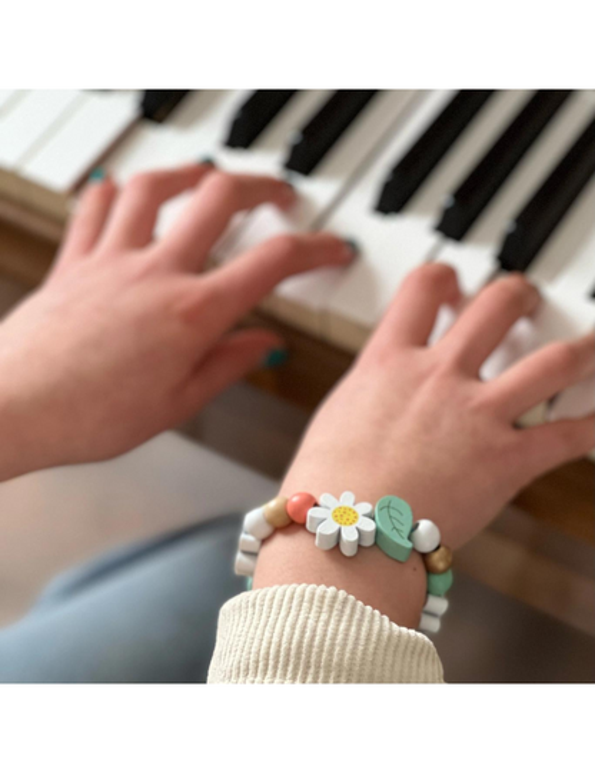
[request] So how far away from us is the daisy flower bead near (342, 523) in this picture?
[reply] 44.6 centimetres
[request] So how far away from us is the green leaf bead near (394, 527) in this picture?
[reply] 45.1 centimetres
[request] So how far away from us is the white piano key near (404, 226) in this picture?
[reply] 56.2 centimetres
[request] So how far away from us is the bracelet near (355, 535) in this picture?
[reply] 44.1 centimetres
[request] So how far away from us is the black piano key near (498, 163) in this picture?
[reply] 56.0 centimetres
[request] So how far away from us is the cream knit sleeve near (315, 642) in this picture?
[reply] 41.0 centimetres
